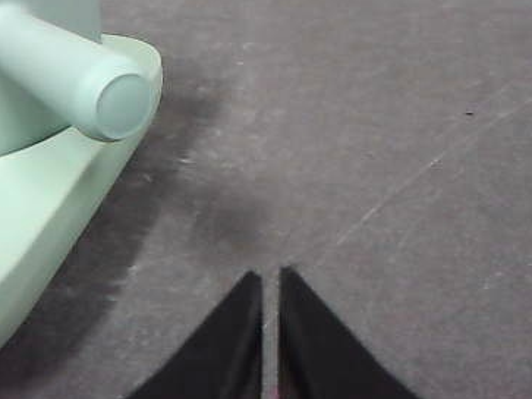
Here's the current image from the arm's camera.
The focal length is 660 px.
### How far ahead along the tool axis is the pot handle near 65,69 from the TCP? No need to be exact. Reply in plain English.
12 cm from the fingertips.

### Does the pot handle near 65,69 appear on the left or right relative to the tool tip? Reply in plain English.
Left, I think.

